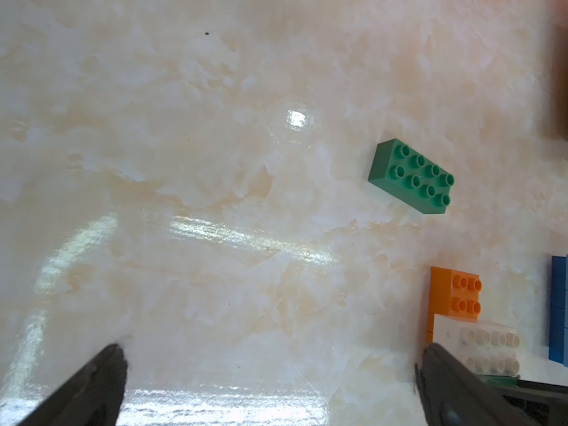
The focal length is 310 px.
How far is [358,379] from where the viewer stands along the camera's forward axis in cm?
23.3

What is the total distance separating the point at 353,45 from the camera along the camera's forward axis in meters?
0.241

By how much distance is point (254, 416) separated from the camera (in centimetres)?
20.1

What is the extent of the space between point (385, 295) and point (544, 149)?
0.259m

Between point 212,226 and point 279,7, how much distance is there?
0.509 feet

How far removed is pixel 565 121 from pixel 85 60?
48.1cm

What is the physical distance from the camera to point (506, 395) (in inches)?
8.05

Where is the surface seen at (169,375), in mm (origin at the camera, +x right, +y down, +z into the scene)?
(-65, 84, 181)

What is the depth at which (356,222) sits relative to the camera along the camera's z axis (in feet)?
0.776

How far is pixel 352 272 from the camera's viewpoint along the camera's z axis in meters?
0.234

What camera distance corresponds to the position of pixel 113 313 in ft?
0.556

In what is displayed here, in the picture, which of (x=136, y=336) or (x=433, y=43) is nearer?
(x=136, y=336)

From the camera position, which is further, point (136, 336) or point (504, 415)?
point (136, 336)

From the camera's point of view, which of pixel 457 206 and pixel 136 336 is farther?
pixel 457 206

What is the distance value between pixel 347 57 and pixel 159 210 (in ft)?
0.582

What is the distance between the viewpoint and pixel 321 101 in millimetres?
227

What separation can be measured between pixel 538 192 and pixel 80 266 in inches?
16.30

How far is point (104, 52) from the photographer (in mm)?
168

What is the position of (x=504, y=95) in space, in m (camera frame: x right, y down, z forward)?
(0.227, -0.114, 0.317)

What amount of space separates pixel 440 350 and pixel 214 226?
135mm

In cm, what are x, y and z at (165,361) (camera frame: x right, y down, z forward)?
(-6.7, 7.7, 18.0)

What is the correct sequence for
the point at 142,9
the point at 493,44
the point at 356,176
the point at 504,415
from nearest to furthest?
the point at 504,415 < the point at 142,9 < the point at 356,176 < the point at 493,44

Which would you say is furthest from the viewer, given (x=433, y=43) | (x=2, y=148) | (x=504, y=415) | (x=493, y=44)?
(x=493, y=44)
